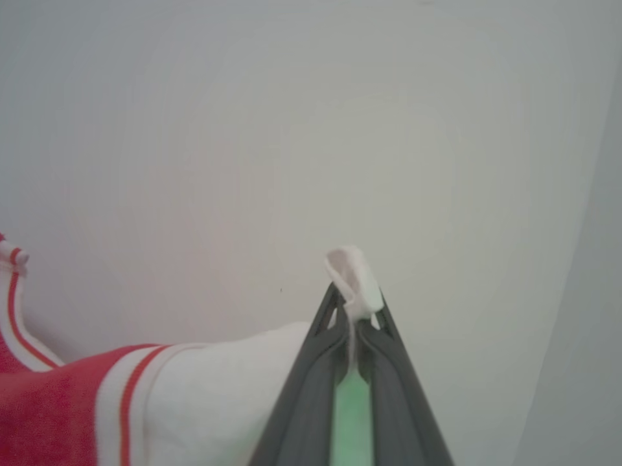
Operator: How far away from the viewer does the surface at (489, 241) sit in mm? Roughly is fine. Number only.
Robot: 278
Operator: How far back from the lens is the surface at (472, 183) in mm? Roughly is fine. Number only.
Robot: 270
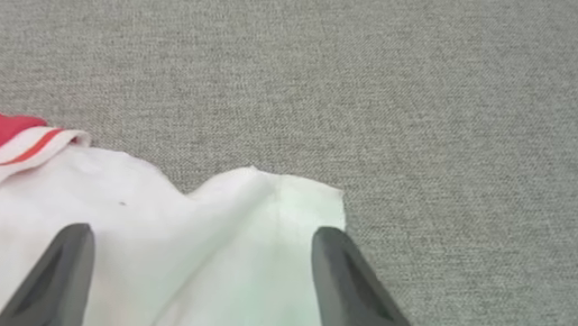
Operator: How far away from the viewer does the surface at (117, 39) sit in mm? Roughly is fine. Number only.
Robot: 197
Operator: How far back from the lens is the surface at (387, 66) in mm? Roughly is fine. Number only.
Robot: 209
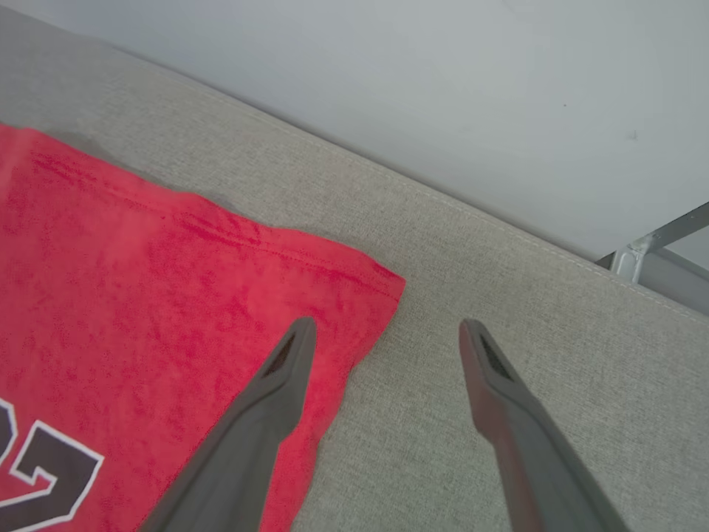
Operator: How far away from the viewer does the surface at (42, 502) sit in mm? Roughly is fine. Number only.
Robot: 186
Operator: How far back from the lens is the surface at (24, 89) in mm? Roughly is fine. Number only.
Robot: 269
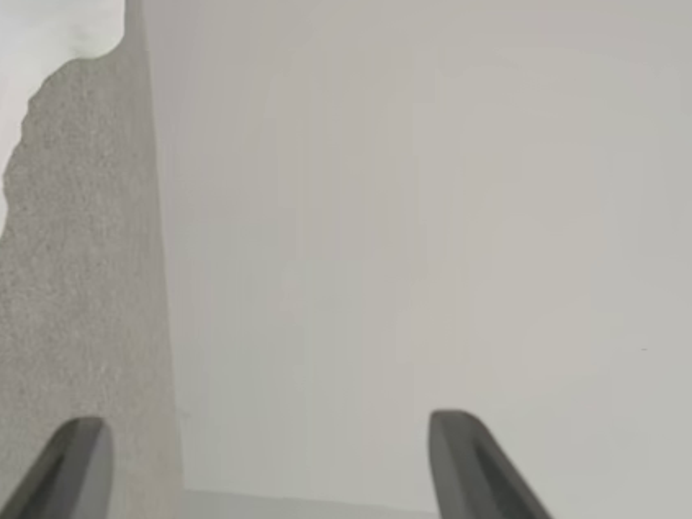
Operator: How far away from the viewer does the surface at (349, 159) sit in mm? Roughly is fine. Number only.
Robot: 635
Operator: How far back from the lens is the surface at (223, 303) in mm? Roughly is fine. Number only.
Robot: 711
